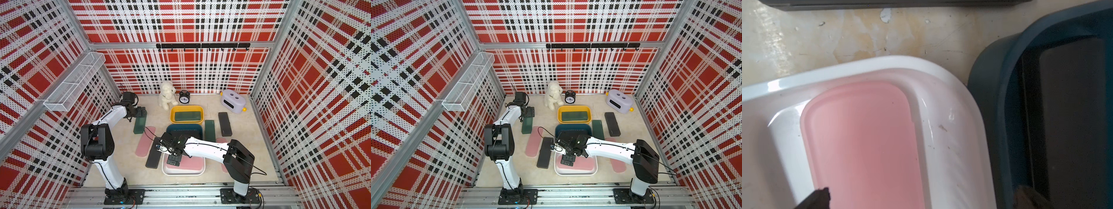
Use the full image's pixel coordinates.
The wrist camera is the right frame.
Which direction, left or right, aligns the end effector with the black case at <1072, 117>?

right

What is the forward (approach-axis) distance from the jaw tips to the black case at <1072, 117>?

80mm

